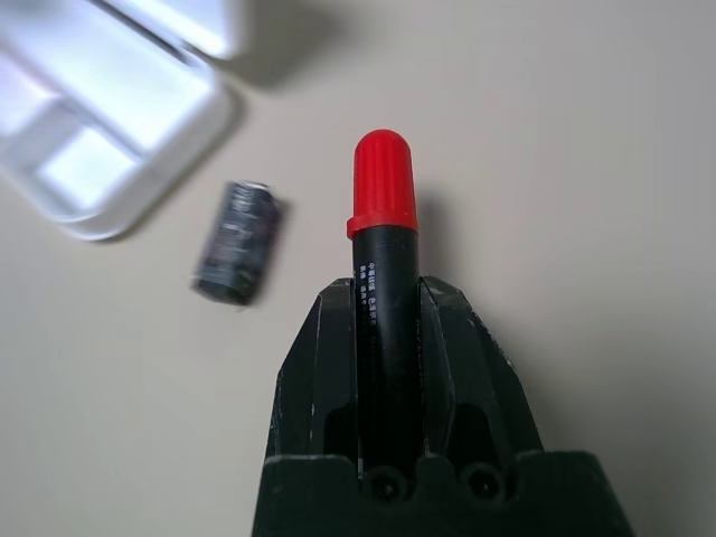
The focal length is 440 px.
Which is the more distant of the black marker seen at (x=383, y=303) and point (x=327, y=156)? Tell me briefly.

Point (x=327, y=156) is deeper.

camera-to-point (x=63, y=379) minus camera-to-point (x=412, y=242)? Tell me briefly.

Point (x=63, y=379) is farther by 1.5 in.

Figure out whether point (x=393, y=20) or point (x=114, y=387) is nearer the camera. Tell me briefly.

The closer one is point (x=114, y=387).

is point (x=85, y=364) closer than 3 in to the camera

No

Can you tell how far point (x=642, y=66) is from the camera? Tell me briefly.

Around 6.7 in.

